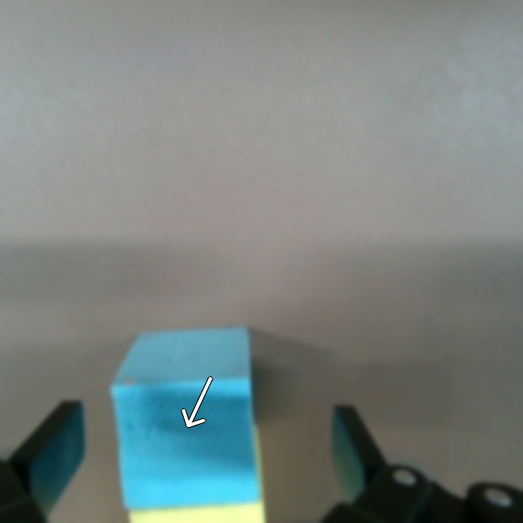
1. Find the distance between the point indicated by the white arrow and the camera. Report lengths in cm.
17.6 centimetres
